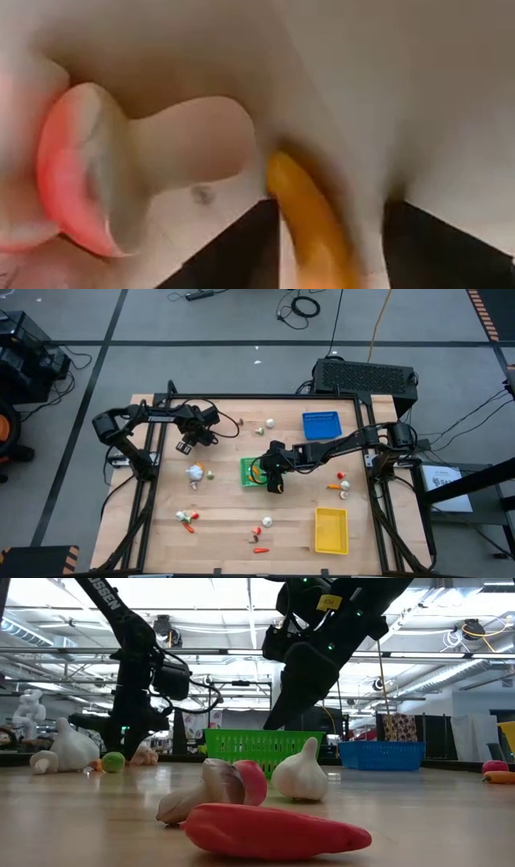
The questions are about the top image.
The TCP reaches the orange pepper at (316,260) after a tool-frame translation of 0.006 m to the left, 0.004 m down and 0.009 m back.
